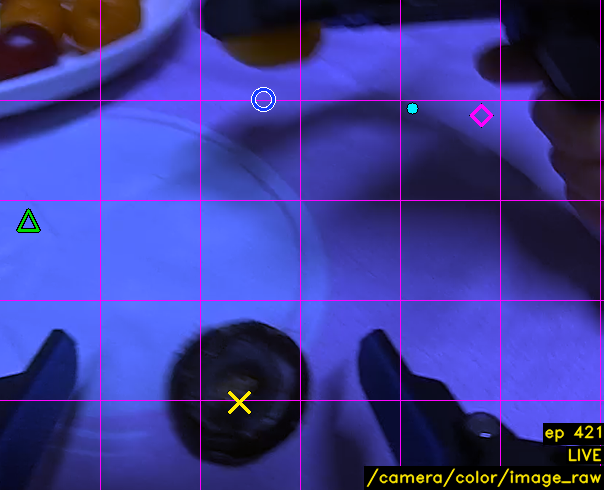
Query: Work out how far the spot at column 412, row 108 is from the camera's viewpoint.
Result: Looks like 25.8 cm.
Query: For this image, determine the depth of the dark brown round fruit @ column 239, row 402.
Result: The camera is 11.1 cm from the dark brown round fruit @ column 239, row 402.
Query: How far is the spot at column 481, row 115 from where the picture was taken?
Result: Roughly 27.0 cm.
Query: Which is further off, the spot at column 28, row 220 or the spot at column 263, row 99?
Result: That's the spot at column 263, row 99.
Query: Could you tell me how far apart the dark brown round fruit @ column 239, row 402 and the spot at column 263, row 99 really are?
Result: About 17.3 cm.
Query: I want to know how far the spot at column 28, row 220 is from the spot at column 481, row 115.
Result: approx 26.7 cm
